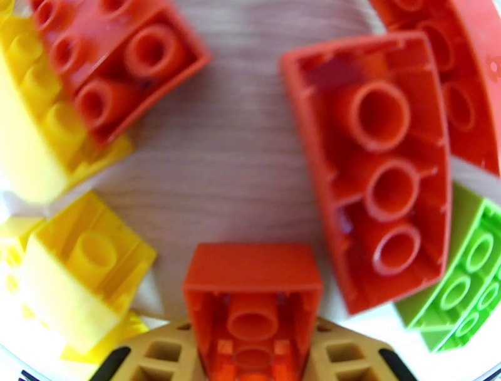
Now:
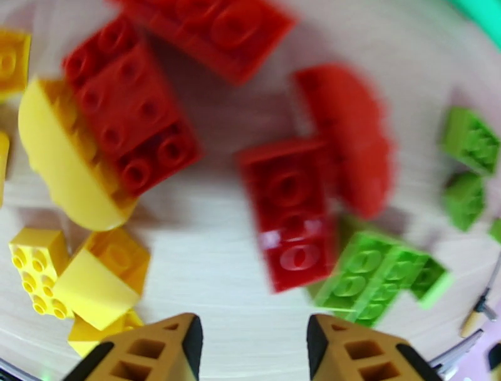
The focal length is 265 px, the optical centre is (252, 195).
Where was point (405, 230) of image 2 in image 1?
out of view
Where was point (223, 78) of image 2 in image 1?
out of view
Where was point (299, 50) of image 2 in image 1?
out of view
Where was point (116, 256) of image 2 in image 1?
[89, 251]
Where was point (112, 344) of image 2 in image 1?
on the gripper
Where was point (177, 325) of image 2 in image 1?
on the gripper
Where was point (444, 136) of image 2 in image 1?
out of view
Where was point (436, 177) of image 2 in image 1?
out of view
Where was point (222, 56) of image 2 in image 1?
out of view
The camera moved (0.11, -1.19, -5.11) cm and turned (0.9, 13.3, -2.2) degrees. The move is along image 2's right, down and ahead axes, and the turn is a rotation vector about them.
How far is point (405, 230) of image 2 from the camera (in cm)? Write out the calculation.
Match in image 1: out of view, so can't triangulate
Depth ≈ 14.9 cm
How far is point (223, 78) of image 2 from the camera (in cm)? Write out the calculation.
Match in image 1: out of view, so can't triangulate
Depth ≈ 10.0 cm
